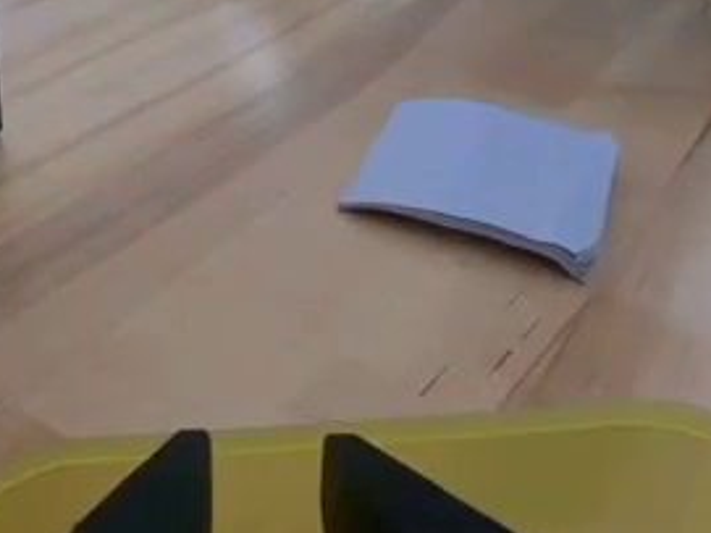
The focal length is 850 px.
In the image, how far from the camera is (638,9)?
455mm

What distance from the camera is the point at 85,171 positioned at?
26.5 centimetres

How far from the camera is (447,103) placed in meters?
0.321

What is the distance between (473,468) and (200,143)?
17.8 cm

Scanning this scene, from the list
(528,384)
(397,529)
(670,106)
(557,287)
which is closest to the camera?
(397,529)

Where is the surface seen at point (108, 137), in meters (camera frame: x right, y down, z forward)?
(-0.084, -0.044, 0.283)

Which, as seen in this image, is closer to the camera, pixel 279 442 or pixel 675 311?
pixel 279 442

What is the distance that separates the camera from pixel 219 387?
0.207 meters

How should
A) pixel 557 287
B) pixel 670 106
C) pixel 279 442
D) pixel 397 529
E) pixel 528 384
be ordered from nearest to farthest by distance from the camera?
pixel 397 529 < pixel 279 442 < pixel 528 384 < pixel 557 287 < pixel 670 106

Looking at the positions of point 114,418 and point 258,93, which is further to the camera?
point 258,93

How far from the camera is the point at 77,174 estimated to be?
10.36 inches

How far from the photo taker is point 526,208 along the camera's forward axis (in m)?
0.272

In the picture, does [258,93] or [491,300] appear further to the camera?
[258,93]

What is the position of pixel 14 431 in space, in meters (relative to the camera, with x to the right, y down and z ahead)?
(-0.078, 0.038, 0.183)

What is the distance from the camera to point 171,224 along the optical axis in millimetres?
252

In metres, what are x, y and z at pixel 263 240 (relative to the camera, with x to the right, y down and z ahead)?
(-0.028, -0.008, 0.254)

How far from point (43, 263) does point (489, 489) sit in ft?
0.458

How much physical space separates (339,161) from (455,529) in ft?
0.739

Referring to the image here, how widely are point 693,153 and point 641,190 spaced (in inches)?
1.61

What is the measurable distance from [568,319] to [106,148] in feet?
0.502

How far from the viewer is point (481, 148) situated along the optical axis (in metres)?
0.297

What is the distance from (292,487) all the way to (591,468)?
0.051 meters

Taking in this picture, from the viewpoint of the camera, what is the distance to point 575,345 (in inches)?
9.50
